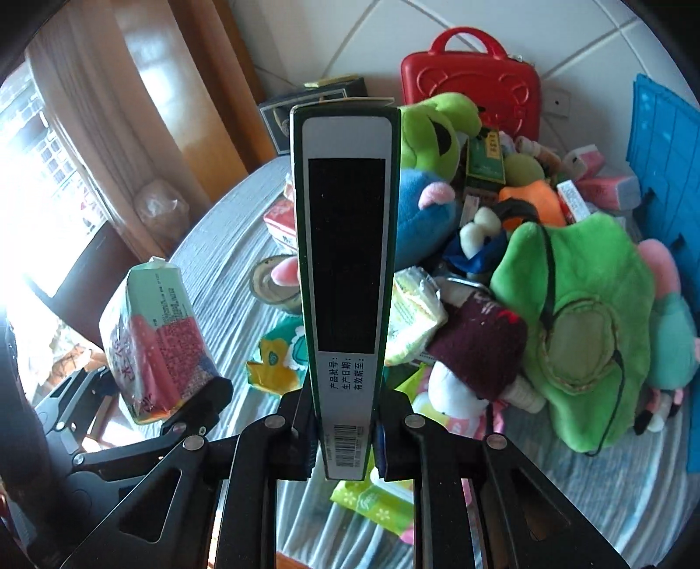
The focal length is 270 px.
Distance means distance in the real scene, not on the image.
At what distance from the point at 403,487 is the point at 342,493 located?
0.058 metres

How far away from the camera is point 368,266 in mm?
60

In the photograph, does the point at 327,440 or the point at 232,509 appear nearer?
the point at 232,509

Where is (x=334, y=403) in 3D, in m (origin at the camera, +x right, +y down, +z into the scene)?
(-0.004, 0.034, 0.078)

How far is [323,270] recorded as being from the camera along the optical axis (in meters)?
0.061

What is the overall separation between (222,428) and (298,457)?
0.871 ft

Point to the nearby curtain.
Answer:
(83, 110)

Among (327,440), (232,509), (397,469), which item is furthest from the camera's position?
(327,440)

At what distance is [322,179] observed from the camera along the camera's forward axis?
5.1cm

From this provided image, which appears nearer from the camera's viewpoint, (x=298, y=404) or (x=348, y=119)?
(x=348, y=119)

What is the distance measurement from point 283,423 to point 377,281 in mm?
52

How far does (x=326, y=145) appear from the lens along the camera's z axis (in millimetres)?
48

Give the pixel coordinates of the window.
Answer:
(40, 184)

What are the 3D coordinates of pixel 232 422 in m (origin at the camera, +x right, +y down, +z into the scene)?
(-0.137, 0.151, 0.269)

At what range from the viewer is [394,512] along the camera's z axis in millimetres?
182

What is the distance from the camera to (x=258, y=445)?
2.46 inches

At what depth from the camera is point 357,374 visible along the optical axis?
7.3 centimetres

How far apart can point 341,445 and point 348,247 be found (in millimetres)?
74

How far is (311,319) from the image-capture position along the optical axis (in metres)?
0.067
